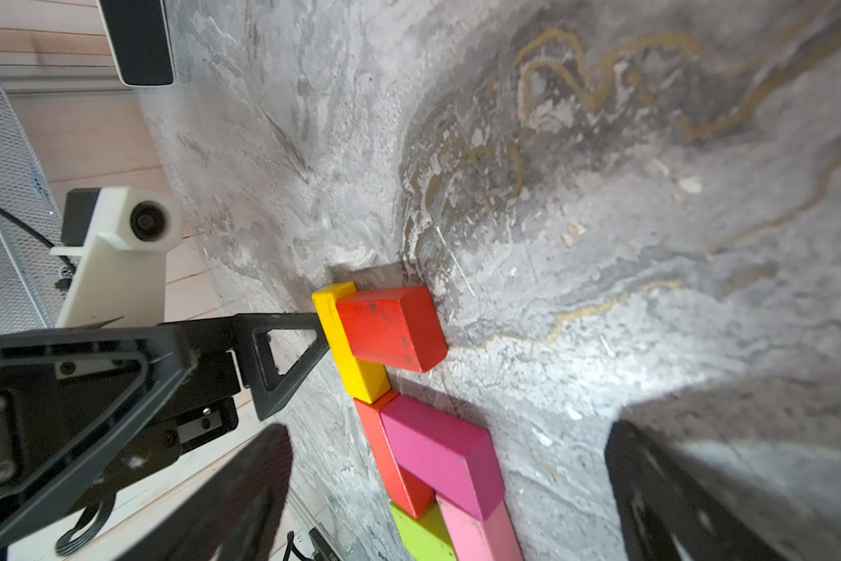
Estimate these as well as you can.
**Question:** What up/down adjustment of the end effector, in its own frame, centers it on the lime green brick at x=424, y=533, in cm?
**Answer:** You'd move 12.3 centimeters down.

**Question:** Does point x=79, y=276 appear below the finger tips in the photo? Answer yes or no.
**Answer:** No.

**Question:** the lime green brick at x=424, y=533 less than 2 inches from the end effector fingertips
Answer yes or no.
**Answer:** no

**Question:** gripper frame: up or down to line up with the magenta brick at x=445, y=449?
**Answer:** Go down.

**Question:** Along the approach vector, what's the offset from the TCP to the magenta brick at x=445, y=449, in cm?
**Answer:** Around 2.8 centimeters forward.

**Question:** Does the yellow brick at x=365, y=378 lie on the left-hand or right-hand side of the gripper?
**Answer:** Hmm, left.

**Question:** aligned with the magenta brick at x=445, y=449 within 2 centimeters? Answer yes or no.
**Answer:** no

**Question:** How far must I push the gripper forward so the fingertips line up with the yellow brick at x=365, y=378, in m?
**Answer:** The yellow brick at x=365, y=378: 0.070 meters.

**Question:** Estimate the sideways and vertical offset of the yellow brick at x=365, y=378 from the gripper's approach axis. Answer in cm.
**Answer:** The gripper should go 4.6 centimeters left and 5.0 centimeters down.

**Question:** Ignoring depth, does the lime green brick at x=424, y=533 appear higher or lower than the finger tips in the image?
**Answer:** The lime green brick at x=424, y=533 is lower in the image.

